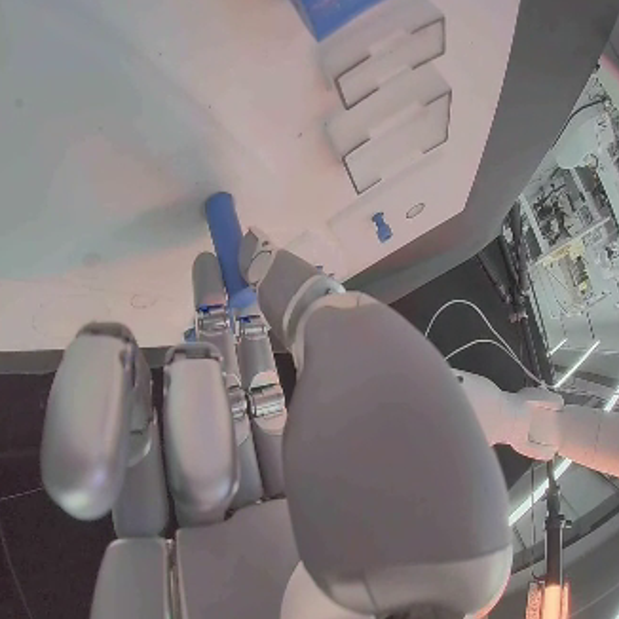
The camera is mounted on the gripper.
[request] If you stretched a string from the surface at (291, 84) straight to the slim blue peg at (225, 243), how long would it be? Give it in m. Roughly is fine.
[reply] 0.07 meters
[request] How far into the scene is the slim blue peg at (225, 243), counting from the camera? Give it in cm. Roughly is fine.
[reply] 12 centimeters
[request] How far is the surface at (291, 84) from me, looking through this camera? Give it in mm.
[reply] 101 millimeters
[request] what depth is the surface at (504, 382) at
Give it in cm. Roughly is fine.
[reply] 63 centimeters
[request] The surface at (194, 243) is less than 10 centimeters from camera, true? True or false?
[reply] false
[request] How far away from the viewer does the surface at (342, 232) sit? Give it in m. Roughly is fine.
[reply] 0.24 meters
